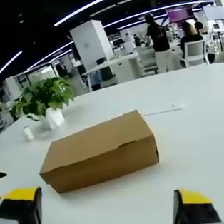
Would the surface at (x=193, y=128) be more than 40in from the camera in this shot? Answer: No.
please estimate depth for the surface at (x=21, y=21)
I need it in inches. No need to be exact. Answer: 110
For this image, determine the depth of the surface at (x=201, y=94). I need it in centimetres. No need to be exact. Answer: 54
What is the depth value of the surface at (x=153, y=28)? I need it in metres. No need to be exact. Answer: 2.37
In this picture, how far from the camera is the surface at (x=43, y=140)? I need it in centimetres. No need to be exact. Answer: 75
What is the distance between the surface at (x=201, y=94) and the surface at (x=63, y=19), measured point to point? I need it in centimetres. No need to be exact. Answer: 469
